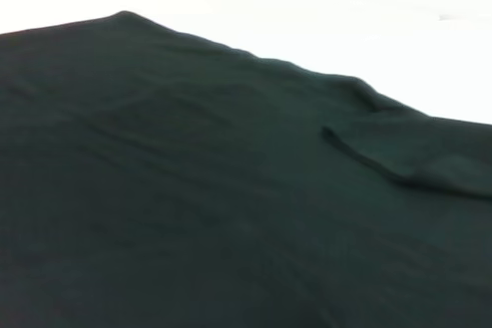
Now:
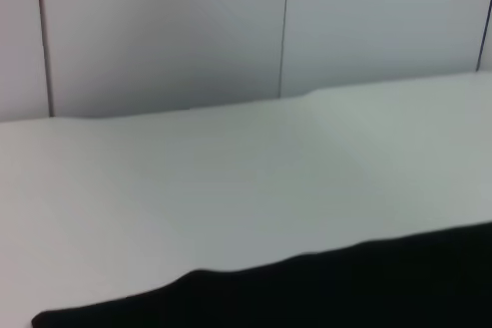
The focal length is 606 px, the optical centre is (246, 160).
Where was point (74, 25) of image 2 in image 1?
out of view
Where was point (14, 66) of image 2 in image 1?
out of view
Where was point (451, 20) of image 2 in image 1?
out of view
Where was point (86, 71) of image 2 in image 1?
out of view
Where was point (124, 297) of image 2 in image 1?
out of view
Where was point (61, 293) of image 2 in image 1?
out of view
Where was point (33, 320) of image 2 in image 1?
out of view
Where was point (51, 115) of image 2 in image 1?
out of view
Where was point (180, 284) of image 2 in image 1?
out of view
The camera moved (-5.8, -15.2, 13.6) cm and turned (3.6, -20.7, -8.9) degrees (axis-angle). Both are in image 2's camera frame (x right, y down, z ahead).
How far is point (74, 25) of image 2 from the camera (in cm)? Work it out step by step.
In image 1: out of view, so can't triangulate
Estimated depth ≈ 76.4 cm
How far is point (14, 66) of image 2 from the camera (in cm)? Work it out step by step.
In image 1: out of view, so can't triangulate
Estimated depth ≈ 75.3 cm
